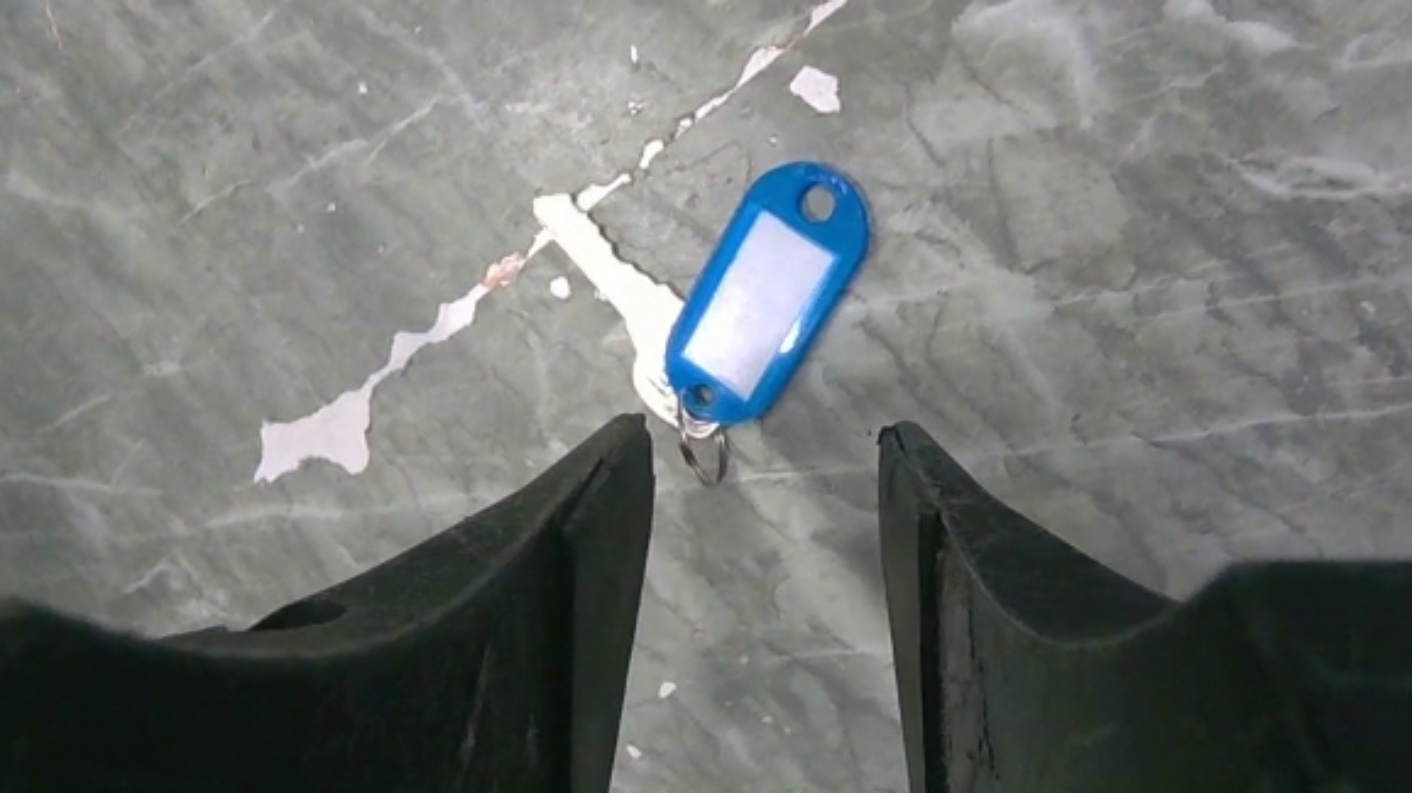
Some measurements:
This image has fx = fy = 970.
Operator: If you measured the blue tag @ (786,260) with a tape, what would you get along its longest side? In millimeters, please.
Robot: 50 millimeters
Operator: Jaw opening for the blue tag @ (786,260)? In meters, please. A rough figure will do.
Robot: 0.02 meters
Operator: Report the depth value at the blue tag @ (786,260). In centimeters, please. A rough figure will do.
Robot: 16 centimeters
